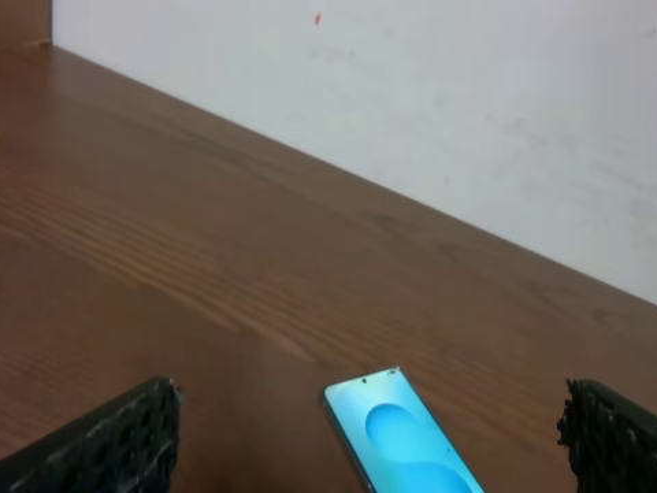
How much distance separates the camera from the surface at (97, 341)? 0.285 m
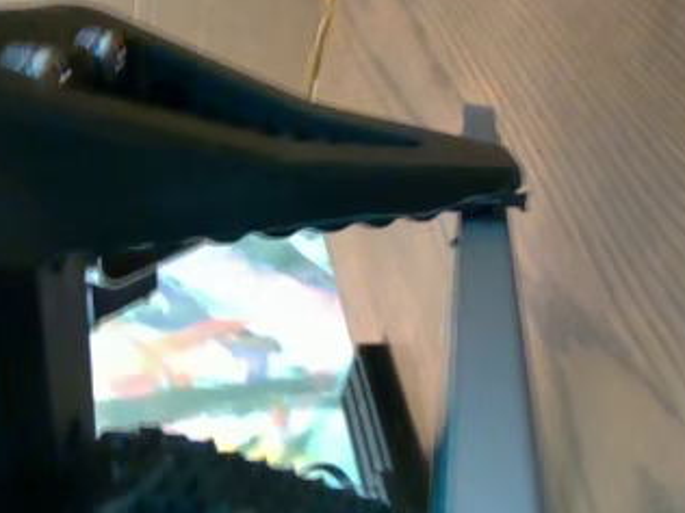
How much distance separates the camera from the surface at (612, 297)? 0.266 m
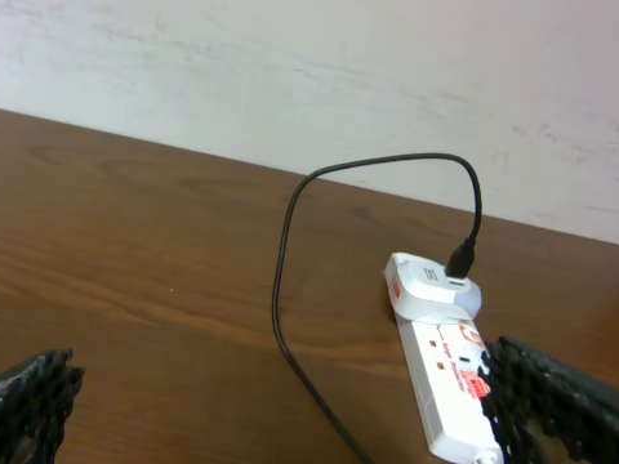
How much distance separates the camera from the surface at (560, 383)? 0.076 m
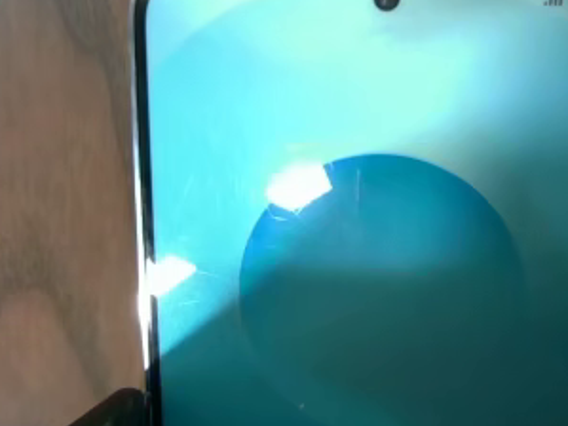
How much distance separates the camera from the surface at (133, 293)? 0.236 m
